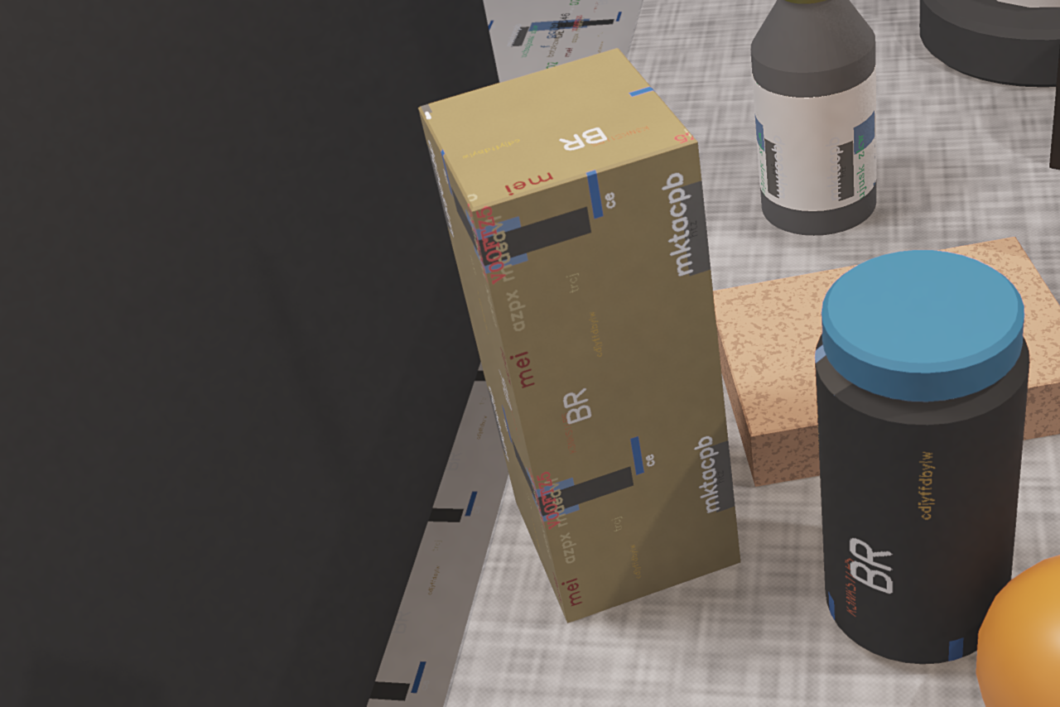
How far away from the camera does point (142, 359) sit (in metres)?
0.897

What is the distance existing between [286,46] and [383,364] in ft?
1.135

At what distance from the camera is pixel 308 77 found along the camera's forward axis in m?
1.160

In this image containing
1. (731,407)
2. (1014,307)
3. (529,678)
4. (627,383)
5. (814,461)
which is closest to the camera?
(1014,307)

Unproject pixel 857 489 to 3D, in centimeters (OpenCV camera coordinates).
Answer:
(10.4, 4.3, 42.9)

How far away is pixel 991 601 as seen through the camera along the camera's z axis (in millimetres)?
457

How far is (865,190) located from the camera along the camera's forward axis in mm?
672

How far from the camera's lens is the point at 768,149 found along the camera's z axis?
26.15 inches

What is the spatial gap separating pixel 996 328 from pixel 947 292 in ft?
0.071

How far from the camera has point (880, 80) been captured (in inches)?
30.88

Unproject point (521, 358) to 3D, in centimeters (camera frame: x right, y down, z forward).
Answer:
(-0.3, 0.1, 43.4)

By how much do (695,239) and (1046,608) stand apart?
154 millimetres

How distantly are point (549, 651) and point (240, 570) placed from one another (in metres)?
0.576

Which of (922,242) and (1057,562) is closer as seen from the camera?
(1057,562)

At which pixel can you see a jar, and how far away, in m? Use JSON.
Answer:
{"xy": [919, 449], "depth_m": 0.405}

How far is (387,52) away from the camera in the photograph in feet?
4.423

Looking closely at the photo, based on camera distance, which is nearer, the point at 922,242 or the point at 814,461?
the point at 814,461

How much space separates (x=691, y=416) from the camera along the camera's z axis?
1.544 ft
